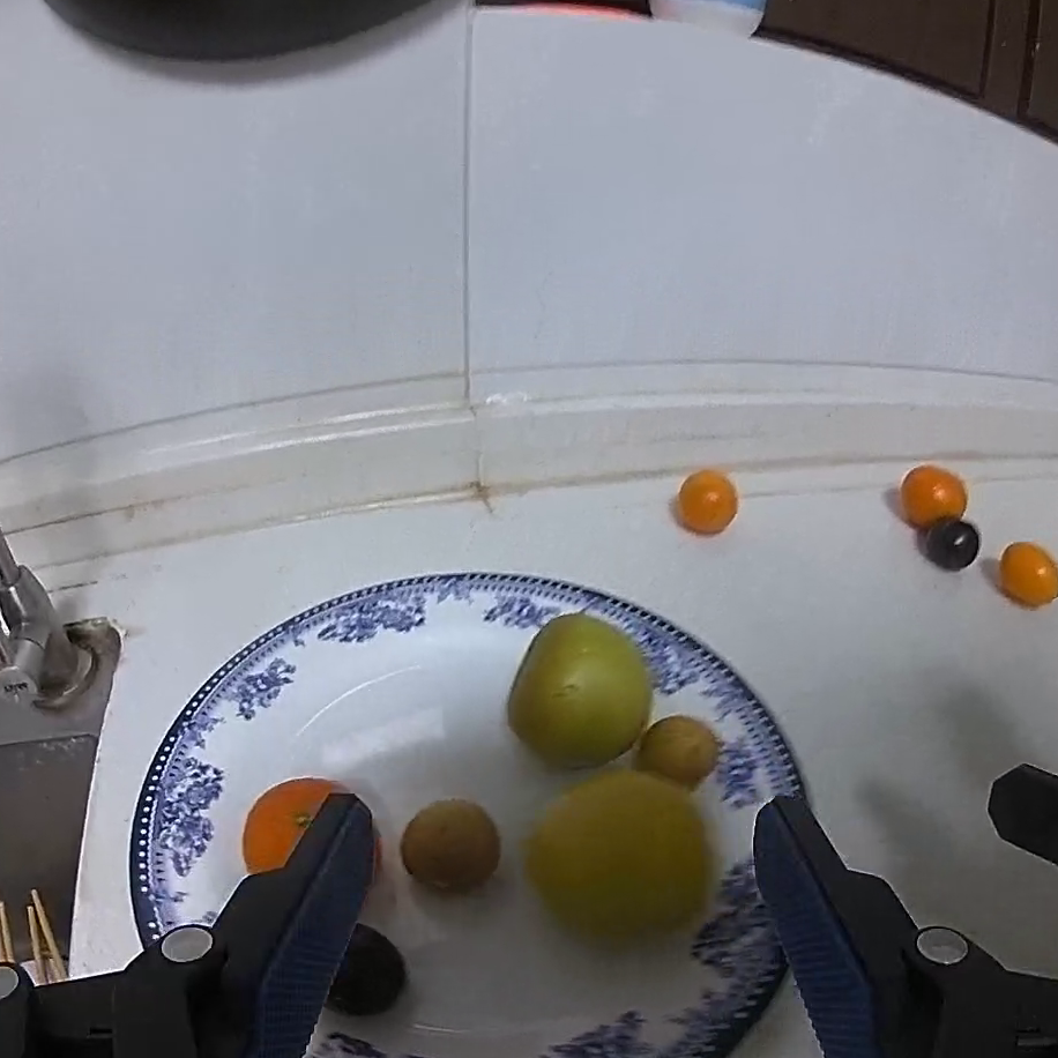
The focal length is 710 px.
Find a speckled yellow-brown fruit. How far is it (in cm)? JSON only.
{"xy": [619, 858], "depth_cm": 17.0}
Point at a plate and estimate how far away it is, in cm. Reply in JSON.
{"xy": [523, 1035], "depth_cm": 16.5}
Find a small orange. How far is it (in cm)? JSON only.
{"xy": [933, 493], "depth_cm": 34.8}
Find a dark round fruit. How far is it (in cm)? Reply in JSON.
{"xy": [370, 978], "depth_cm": 16.2}
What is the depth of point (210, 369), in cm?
29.5
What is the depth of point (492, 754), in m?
0.24
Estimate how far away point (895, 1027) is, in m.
0.06
